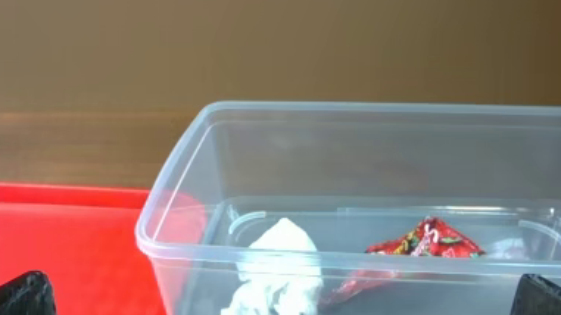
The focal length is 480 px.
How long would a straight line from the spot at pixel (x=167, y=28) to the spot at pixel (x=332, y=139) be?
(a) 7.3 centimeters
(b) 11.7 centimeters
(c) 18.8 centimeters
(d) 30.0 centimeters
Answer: d
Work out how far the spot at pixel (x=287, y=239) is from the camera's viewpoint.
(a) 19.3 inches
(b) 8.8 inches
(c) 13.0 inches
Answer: c
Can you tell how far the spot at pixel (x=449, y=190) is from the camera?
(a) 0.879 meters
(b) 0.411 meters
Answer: b
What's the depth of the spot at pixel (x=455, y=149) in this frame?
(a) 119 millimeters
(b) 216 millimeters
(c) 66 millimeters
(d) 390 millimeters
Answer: d
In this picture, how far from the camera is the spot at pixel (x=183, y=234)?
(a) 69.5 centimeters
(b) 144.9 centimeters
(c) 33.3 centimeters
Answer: c
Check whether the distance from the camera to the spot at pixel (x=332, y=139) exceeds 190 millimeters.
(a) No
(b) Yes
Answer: b
